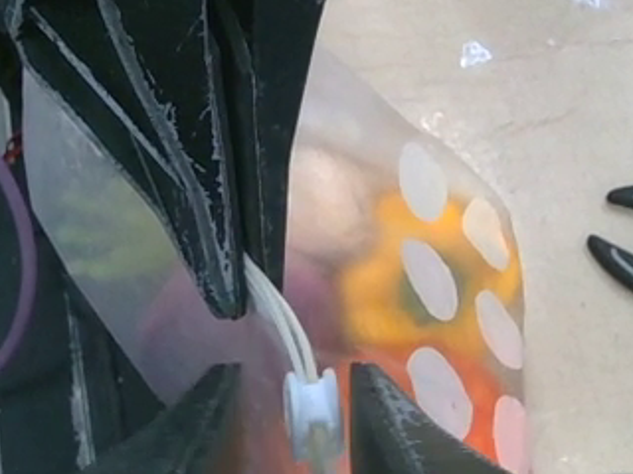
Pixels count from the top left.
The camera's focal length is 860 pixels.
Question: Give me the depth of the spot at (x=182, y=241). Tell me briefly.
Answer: Measured from the camera, the spot at (x=182, y=241) is 18.7 cm away.

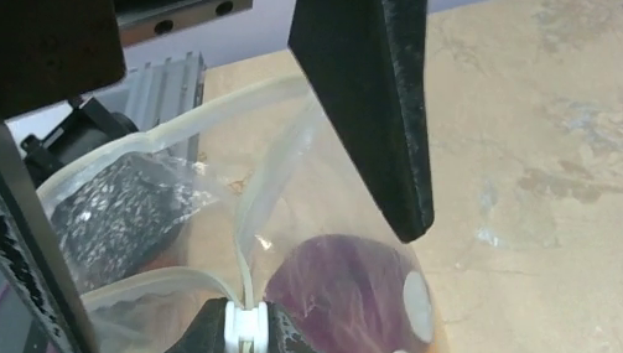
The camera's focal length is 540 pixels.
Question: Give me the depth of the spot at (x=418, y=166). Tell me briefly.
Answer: Measured from the camera, the spot at (x=418, y=166) is 13.5 cm away.

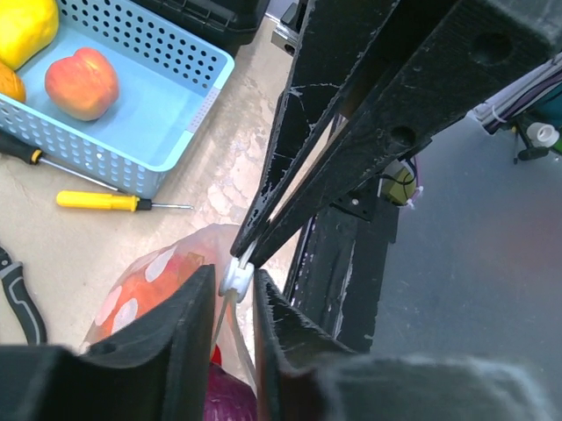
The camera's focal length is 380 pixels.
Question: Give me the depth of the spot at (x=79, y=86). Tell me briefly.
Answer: Measured from the camera, the spot at (x=79, y=86) is 39.2 cm away.

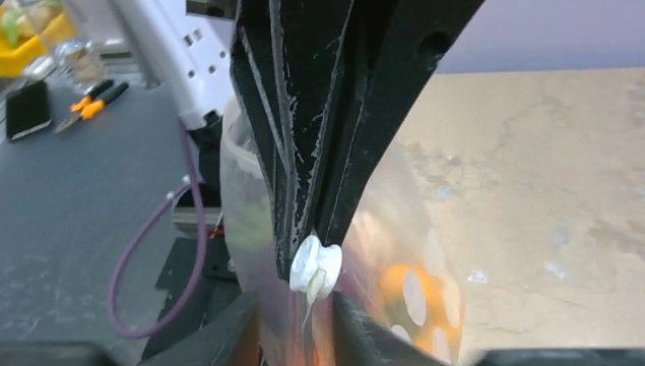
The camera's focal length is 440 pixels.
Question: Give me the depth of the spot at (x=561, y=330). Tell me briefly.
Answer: Measured from the camera, the spot at (x=561, y=330) is 37.3 cm away.

